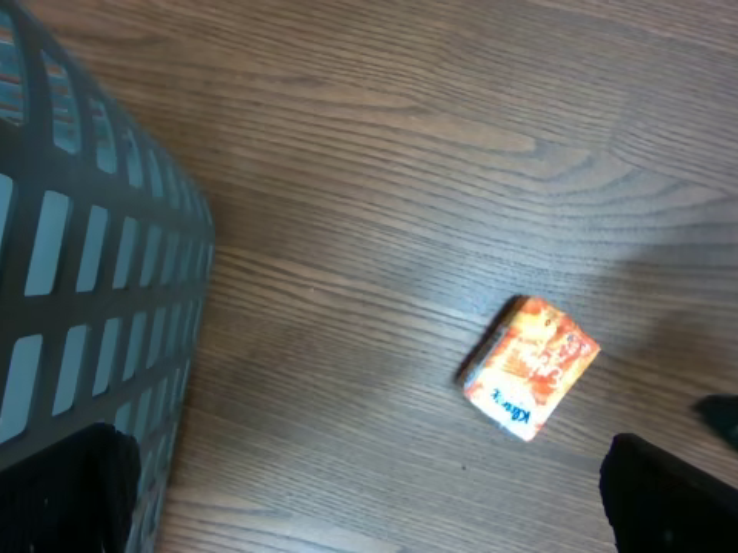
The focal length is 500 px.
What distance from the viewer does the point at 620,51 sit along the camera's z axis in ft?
1.086

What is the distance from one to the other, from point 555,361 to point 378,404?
115 millimetres

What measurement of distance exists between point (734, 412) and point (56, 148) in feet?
0.881

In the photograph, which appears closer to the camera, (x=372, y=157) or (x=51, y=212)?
(x=51, y=212)

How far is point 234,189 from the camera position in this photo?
0.335 m

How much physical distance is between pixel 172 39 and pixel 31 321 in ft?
0.923

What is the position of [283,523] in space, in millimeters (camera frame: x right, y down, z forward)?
(-57, 166, 333)

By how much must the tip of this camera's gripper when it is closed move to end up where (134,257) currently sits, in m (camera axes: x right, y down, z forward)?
(-0.085, -0.041, 0.087)

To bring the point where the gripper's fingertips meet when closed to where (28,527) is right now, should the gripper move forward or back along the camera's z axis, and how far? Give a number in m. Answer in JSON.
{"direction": "back", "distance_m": 0.025}

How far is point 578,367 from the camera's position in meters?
0.302

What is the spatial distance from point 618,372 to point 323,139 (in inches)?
9.82

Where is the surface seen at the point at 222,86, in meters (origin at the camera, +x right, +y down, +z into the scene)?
(-0.099, -0.128, 0.335)

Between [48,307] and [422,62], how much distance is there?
0.282 metres

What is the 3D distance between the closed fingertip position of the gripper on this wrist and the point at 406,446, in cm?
25.0

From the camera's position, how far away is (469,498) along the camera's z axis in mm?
330

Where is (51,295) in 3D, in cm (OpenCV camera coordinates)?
(-8.2, 0.5, 12.7)

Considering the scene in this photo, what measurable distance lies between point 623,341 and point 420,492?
0.167 m

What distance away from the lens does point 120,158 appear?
161 millimetres

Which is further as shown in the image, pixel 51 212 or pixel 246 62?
pixel 246 62

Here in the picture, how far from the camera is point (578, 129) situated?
13.03 inches

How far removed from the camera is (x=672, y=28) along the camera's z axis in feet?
1.085

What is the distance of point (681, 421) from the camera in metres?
0.328

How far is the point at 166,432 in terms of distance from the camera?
0.282m

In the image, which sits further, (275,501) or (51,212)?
(275,501)

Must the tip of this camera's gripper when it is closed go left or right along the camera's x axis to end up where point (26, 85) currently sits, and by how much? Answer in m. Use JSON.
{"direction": "left", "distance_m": 0.071}
